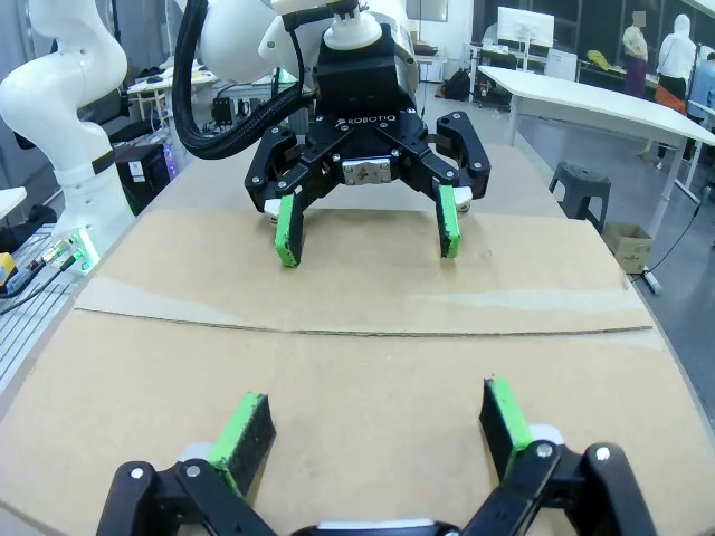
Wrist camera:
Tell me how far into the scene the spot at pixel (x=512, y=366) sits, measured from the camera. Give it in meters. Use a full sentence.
Along the camera's viewing axis, the spot at pixel (x=512, y=366) is 0.166 m out.

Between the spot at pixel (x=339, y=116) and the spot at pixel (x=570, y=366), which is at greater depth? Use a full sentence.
Of the spot at pixel (x=339, y=116) and the spot at pixel (x=570, y=366), the more distant from the viewpoint is the spot at pixel (x=339, y=116).

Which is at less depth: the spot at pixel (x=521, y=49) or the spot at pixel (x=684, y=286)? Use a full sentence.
Out of the spot at pixel (x=521, y=49) and the spot at pixel (x=684, y=286), closest to the camera is the spot at pixel (x=684, y=286).

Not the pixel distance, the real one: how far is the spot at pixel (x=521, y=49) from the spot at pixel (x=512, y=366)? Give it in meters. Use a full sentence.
A string stretched from the spot at pixel (x=521, y=49) to the spot at pixel (x=512, y=366) would measure 4.380 m.

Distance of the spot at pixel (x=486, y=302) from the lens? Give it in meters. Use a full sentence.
Looking through the camera, the spot at pixel (x=486, y=302) is about 0.217 m away.

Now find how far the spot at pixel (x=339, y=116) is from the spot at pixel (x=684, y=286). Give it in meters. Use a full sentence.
The spot at pixel (x=684, y=286) and the spot at pixel (x=339, y=116) sit about 2.390 m from each other.

